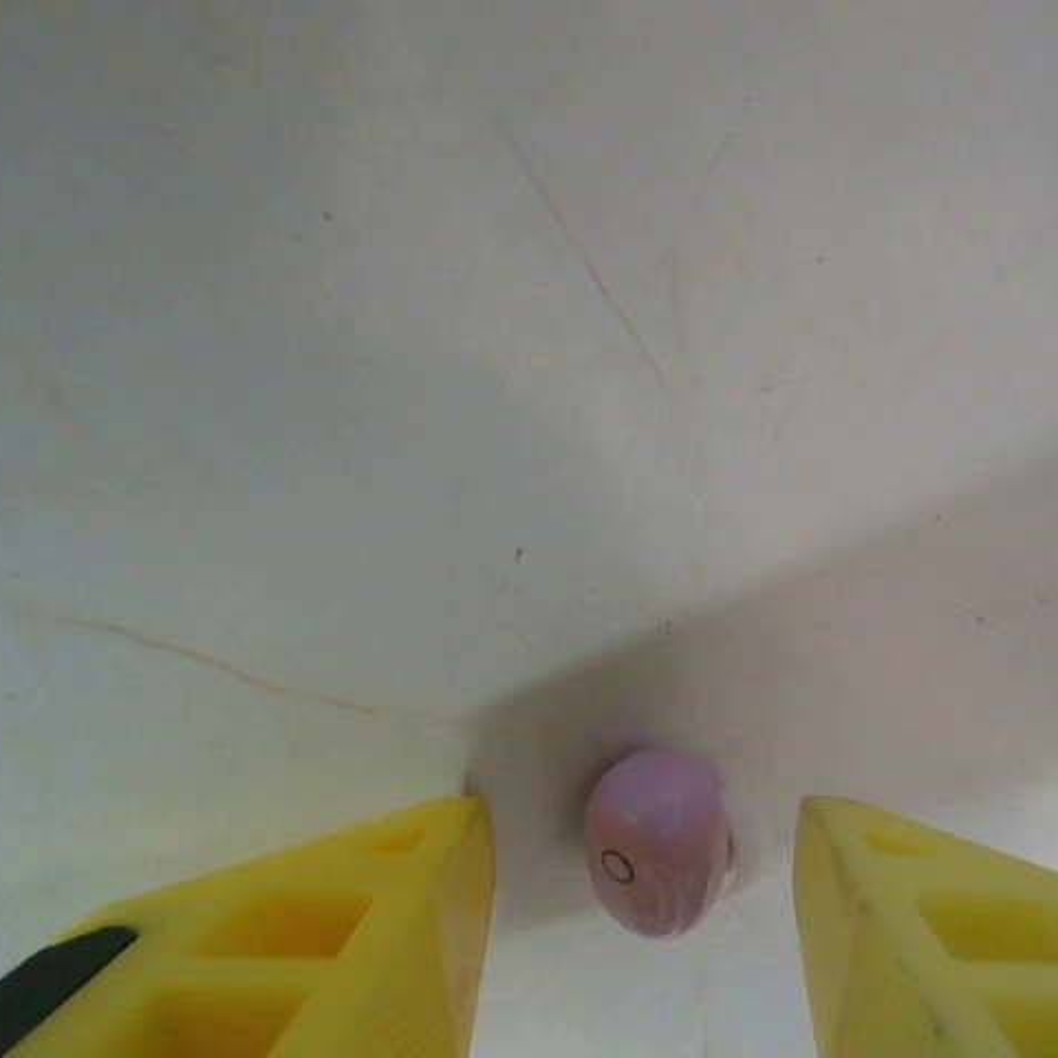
width of the earbud at (x=655, y=843): 0.016 meters
the earbud at (x=655, y=843) range from camera: 0.089 meters
